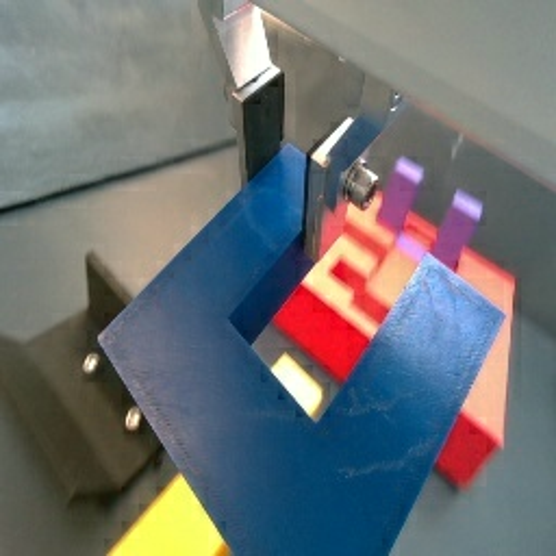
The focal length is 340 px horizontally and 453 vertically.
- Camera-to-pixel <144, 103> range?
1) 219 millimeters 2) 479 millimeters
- 2
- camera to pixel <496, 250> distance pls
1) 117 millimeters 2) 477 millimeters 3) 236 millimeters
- 2
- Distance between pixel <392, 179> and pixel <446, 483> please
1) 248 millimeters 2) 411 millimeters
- 1
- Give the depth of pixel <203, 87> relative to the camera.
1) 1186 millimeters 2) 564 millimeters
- 2
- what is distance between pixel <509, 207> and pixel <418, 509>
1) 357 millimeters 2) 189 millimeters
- 1
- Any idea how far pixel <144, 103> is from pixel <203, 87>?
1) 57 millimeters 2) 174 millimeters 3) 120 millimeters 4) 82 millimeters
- 3
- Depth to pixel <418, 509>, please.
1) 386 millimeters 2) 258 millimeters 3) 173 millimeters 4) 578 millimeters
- 2
